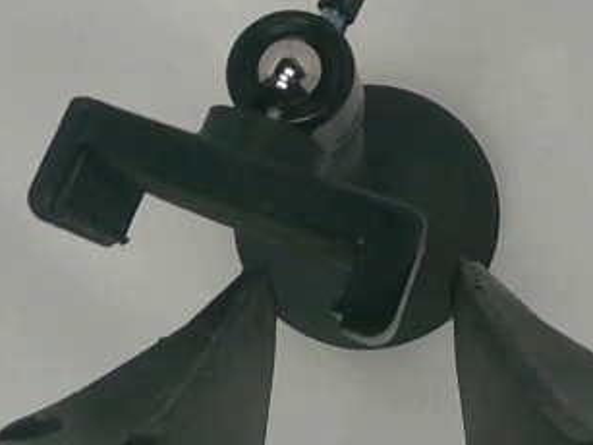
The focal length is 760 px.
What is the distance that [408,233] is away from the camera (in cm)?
13.3

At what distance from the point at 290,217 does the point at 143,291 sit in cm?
21.5

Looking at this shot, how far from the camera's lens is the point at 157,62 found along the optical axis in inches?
14.19

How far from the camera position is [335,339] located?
312 mm

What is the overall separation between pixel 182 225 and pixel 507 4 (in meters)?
0.177

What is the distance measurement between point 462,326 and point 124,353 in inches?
9.08

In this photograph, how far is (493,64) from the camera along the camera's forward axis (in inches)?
12.92

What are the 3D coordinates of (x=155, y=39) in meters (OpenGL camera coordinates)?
(-0.066, 0.087, -0.363)

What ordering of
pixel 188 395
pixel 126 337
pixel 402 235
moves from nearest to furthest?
pixel 188 395
pixel 402 235
pixel 126 337

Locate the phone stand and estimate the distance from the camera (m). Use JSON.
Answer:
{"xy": [310, 202], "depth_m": 0.138}

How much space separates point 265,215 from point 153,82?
23.7cm

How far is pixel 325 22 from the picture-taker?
15.9 cm

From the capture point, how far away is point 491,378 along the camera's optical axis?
102 mm

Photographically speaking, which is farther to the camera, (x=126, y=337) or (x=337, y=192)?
(x=126, y=337)

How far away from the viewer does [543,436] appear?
7.2cm

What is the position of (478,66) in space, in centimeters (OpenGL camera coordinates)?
(8.2, 7.0, -33.0)

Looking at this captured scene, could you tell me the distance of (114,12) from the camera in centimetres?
37.0

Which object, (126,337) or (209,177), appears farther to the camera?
(126,337)
